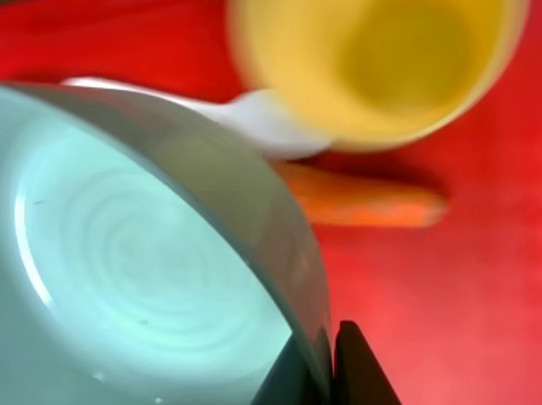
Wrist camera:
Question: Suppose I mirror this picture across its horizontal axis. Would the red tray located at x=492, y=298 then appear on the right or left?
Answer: right

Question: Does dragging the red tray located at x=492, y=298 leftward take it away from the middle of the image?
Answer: no

